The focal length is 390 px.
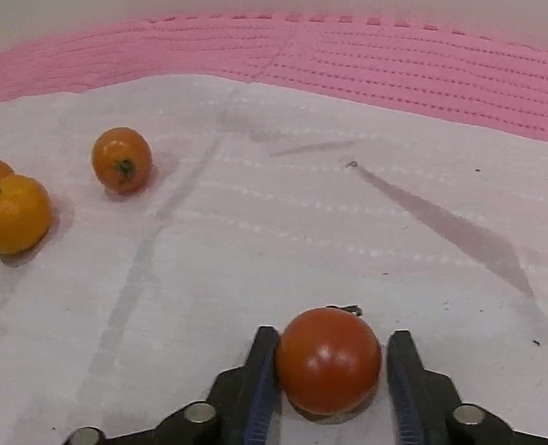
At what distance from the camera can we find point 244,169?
178 mm

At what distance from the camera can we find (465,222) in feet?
0.455

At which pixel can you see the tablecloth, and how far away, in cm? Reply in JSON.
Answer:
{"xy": [393, 223], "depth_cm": 14.8}

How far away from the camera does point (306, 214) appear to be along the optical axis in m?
0.156

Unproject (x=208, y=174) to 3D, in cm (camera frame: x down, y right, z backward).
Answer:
(-2.2, -3.1, -18.0)

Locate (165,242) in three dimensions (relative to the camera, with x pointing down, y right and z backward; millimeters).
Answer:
(8, -44, -154)

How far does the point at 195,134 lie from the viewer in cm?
20.4

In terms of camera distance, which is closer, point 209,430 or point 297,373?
point 209,430

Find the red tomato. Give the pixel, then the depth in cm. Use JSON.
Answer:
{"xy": [328, 360], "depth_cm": 9.6}

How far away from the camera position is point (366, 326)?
10.5cm

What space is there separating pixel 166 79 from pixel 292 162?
0.428 feet

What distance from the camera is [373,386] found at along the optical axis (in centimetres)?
9.9

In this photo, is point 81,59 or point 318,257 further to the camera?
point 81,59

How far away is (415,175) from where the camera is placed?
0.523 feet

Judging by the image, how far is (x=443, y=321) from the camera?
0.394 feet

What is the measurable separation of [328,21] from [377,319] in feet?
0.925

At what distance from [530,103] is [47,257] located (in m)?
0.305

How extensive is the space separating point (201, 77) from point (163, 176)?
92 millimetres

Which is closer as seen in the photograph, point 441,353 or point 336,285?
point 441,353
